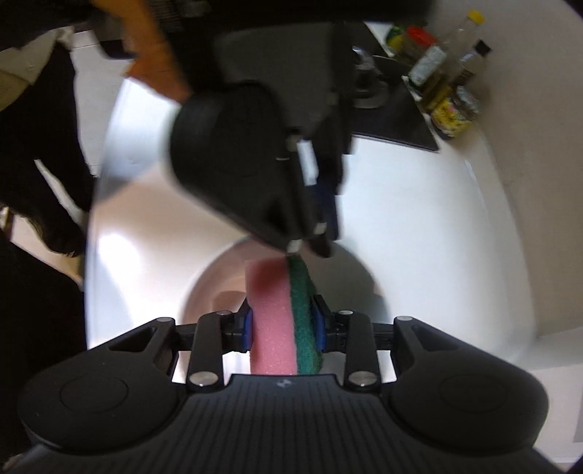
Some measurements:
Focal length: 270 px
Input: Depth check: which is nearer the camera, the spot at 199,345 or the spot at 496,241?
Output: The spot at 199,345
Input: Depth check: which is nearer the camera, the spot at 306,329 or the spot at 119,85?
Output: The spot at 306,329
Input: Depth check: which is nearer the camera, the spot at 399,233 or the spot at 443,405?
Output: The spot at 443,405
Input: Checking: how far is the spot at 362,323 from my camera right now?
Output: 8.6 centimeters
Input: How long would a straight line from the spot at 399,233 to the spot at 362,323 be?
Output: 25.9 centimeters
